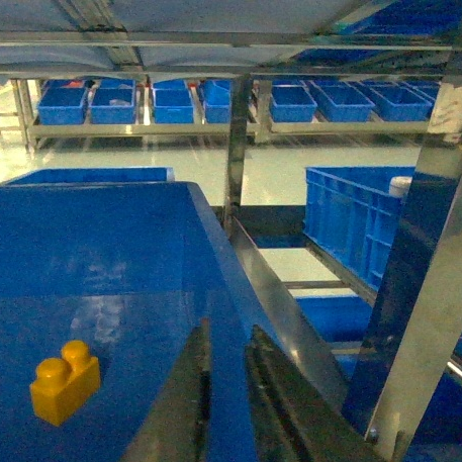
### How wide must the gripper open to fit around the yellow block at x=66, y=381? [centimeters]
The estimated width of the yellow block at x=66, y=381 is 7.1cm.

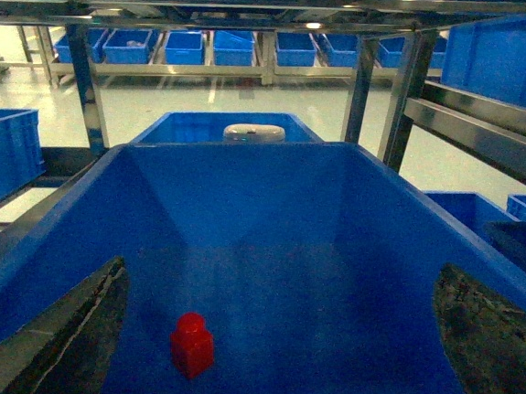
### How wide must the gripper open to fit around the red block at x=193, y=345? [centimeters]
The estimated width of the red block at x=193, y=345 is 4.5cm.

